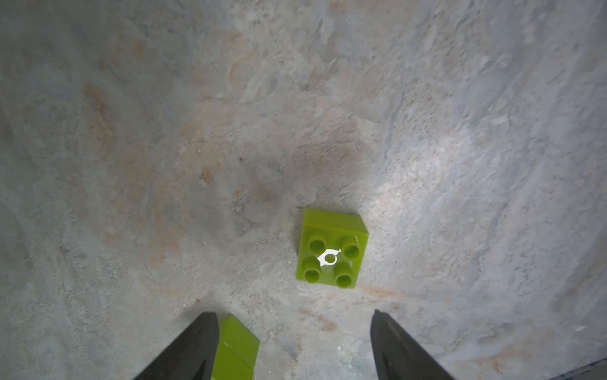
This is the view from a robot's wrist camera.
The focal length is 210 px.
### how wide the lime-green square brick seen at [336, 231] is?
From the image, the width of the lime-green square brick seen at [336, 231] is estimated at 31 mm.

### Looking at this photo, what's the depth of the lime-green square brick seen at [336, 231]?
The range from the camera to the lime-green square brick seen at [336, 231] is 101 mm.

